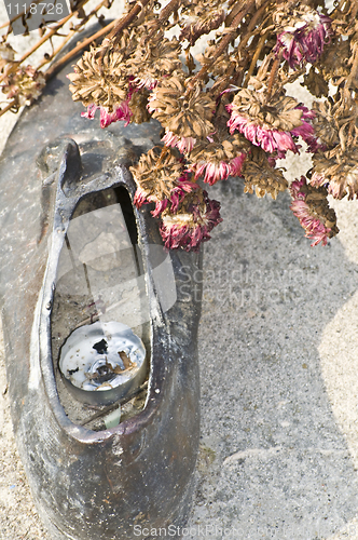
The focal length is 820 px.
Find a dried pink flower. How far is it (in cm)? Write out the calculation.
Pixel: (271, 121)
Opposite edges: (226, 106), (313, 135)
Apparent size = sqrt((313 - 226)^2 + (135 - 106)^2) = 92 px
True size: about 3.7 cm
Depth = focal length * true size / apparent size = 820 * 3.7 / 92 = 33.0 cm
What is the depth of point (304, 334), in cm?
45.3
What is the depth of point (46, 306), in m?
0.365
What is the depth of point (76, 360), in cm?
41.8
